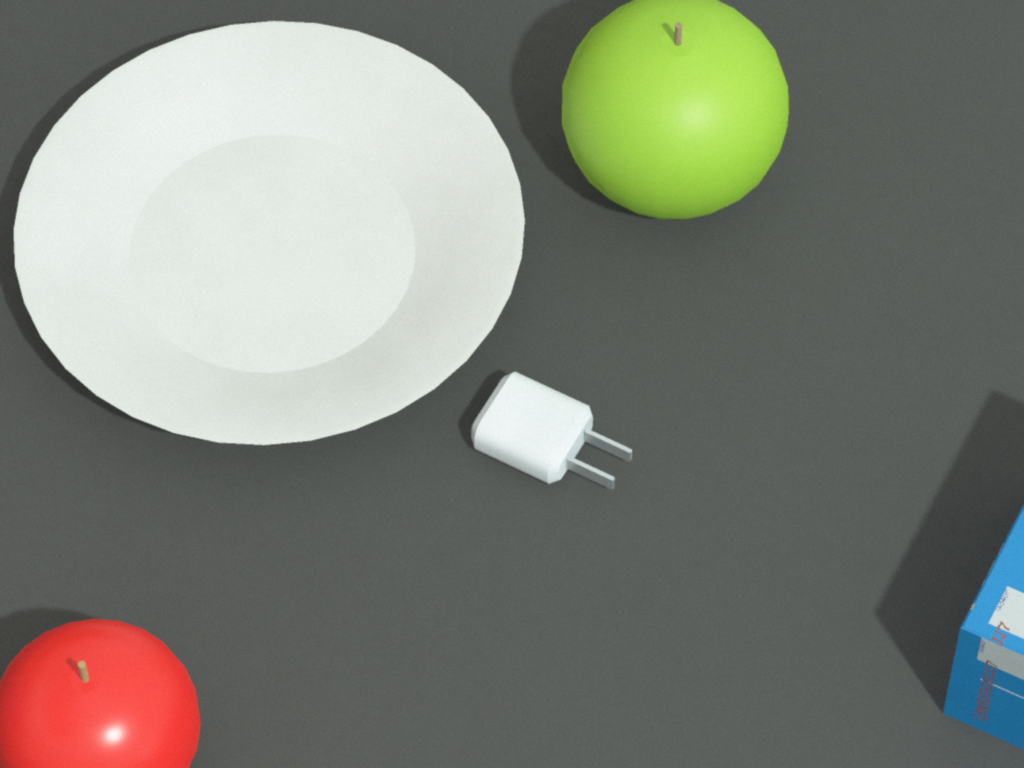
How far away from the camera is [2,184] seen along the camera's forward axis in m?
1.343

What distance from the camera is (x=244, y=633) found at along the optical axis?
124.4cm

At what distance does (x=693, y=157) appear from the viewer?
4.192 feet

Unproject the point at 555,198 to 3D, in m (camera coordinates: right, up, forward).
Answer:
(0.016, 0.068, 1.337)

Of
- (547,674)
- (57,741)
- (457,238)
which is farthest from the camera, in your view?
(457,238)

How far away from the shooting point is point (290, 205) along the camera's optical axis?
4.370 ft

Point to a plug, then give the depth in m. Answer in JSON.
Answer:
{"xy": [540, 431], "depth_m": 1.266}

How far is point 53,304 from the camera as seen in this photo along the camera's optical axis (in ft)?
4.246

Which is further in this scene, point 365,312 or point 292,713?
point 365,312

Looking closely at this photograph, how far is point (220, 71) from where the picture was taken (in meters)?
1.351

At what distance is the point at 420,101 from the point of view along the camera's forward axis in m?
1.341

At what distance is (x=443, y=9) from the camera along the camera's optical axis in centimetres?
138.4

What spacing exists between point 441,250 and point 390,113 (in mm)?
61

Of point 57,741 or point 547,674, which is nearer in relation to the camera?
point 57,741

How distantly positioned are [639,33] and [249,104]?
15.7 centimetres

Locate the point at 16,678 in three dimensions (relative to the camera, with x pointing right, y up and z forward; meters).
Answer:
(-0.159, -0.095, 1.175)

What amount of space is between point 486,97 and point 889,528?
0.232 metres

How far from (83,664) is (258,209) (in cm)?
23.5
